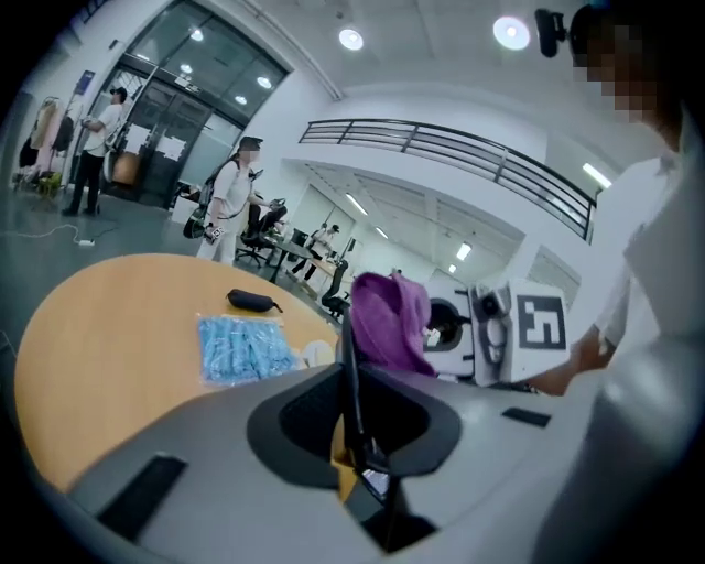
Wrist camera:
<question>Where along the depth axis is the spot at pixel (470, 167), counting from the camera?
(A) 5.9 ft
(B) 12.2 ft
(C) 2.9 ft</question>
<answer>A</answer>
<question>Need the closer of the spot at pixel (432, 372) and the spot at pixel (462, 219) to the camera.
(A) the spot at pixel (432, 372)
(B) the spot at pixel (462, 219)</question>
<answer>A</answer>
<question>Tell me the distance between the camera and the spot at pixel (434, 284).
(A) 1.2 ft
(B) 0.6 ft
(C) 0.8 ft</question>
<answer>B</answer>
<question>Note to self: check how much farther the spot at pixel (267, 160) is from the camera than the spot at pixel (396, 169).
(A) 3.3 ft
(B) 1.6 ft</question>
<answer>A</answer>
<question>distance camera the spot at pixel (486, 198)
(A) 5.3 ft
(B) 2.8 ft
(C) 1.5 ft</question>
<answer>A</answer>
